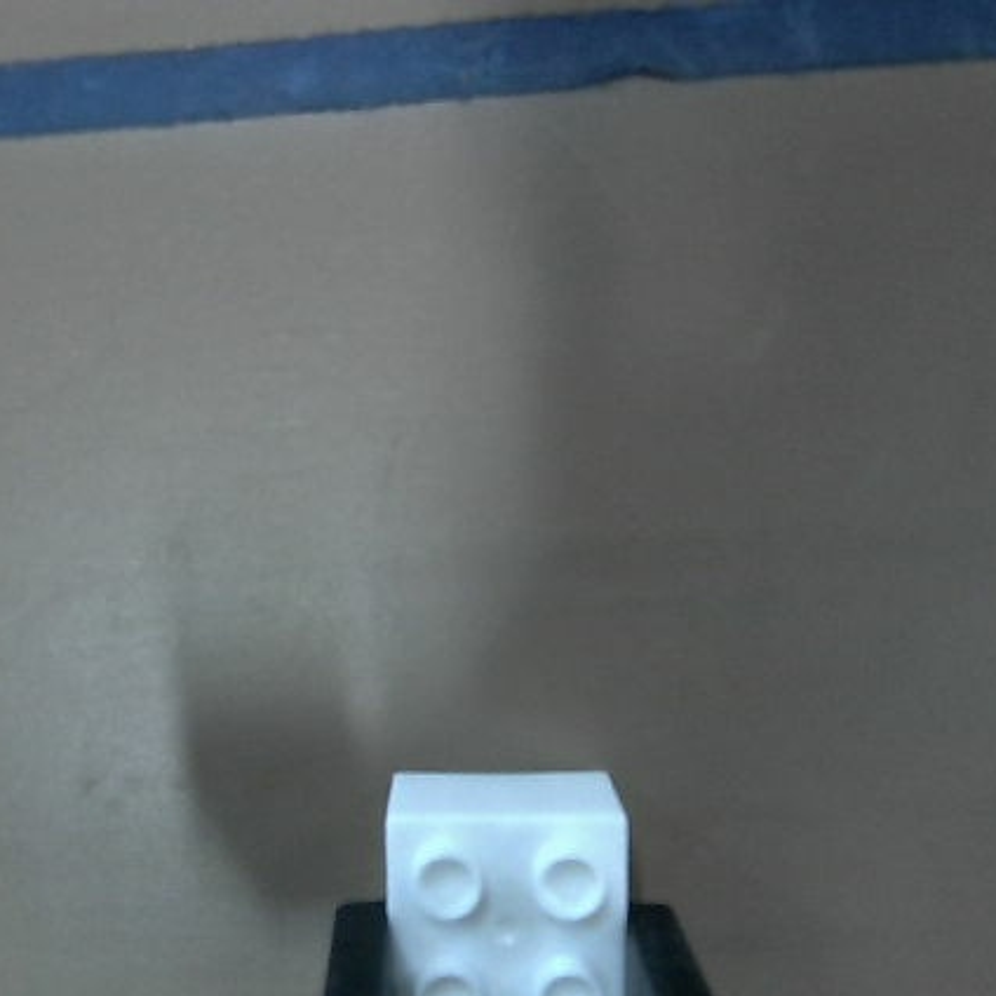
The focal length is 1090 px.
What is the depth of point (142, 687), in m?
0.165
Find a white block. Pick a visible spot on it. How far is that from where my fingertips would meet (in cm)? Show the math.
Where the fingertips would meet: at (515, 958), depth ≈ 16.0 cm
White block: at (506, 863), depth ≈ 14.4 cm
Forward = object depth − fingertip depth = 14.4 − 16.0 = -1.6 cm
Right of the fingertips ≈ -0.3 cm
Down from the fingertips ≈ -1.8 cm
Total distance = √(forward² + right² + down²) = √((-1.6)² + (-0.3)² + (-1.8)²) = 2.4 cm
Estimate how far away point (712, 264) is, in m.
0.155
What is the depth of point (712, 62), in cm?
15.2
